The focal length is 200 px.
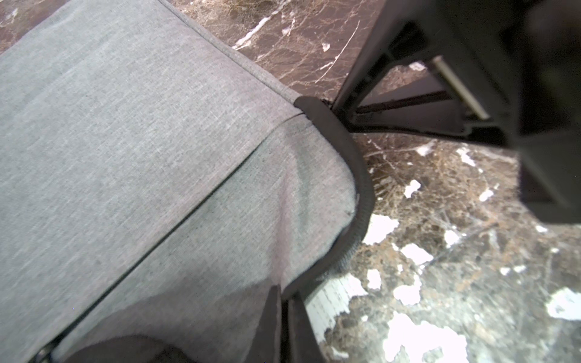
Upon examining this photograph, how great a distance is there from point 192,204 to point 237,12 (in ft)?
0.580

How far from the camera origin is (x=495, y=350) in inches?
3.67

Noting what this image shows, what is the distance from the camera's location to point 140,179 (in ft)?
0.371

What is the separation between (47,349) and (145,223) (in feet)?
0.232

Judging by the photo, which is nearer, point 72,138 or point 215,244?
point 215,244

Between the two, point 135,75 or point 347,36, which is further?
point 347,36

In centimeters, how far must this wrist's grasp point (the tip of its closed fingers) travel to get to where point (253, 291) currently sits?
1.5

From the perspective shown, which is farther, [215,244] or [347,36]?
[347,36]

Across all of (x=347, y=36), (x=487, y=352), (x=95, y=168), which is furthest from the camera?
(x=347, y=36)

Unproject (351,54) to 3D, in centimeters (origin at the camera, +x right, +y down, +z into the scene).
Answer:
(5.1, -9.0, 15.6)

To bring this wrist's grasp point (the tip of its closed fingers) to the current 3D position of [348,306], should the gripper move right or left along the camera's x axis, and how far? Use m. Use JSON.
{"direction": "right", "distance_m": 0.034}

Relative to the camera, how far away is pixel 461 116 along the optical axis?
7.3 centimetres

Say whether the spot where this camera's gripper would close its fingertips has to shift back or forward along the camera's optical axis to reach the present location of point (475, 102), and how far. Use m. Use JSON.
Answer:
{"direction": "back", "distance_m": 0.035}

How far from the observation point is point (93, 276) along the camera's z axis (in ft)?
0.336

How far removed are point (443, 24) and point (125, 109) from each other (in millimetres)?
160

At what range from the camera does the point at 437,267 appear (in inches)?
4.18

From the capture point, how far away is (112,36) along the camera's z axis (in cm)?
15.4

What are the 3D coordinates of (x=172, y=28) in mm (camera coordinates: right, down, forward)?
(-82, -105, 149)

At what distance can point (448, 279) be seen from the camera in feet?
0.341

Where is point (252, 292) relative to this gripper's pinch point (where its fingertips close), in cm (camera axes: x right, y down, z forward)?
(-1.5, 0.0, 0.3)

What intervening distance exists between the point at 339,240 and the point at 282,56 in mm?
141

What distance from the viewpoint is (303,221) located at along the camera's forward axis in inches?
3.98

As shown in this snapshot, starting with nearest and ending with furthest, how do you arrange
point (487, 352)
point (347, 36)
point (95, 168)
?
point (487, 352) → point (95, 168) → point (347, 36)

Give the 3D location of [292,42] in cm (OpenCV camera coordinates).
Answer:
(0.7, -10.7, 16.8)

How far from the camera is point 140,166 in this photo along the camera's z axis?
0.115m

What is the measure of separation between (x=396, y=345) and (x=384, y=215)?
0.059 m

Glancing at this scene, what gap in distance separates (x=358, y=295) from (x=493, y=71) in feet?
0.330
